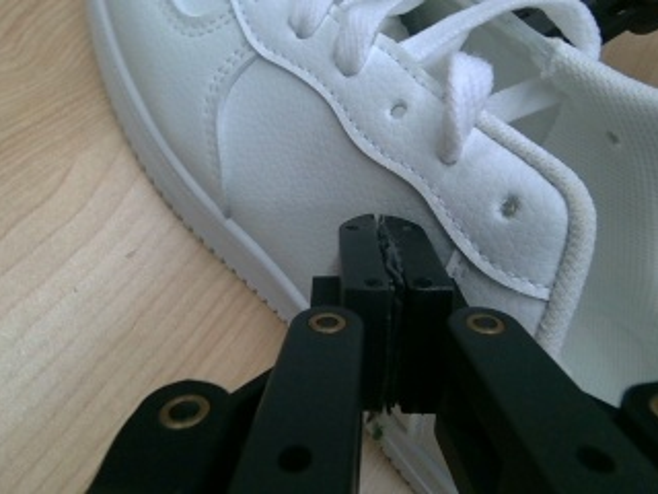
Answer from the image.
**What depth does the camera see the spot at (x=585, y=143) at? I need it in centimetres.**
Approx. 9.7 cm

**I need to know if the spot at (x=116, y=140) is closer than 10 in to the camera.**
Yes

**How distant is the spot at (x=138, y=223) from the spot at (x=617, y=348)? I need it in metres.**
Approx. 0.148 m

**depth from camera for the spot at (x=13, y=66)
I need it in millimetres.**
Approx. 153 mm

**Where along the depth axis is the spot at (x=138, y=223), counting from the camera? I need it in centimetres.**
Approx. 15.4 cm

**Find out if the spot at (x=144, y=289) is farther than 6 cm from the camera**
Yes

